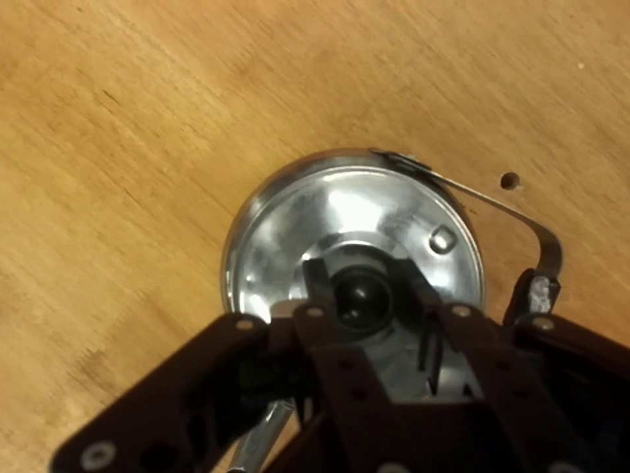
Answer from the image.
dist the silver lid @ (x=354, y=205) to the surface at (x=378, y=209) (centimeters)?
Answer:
1.0
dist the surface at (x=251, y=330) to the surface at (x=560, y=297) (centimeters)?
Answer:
20.7
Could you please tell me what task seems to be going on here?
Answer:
The gripper seems to be reaching for the black knob in the middle of the shiny metal object, perhaps to grasp or lift it.
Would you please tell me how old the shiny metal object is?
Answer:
I'm afraid I can't tell its age from a photo.
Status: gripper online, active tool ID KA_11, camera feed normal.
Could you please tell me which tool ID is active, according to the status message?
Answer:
The active tool ID is KA_11.
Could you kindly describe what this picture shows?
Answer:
A dark gripper is positioned over a round, shiny metal object with a black knob and a curved side handle, resting on a wooden surface with a small hole in it.
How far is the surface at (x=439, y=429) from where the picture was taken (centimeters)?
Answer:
9.0
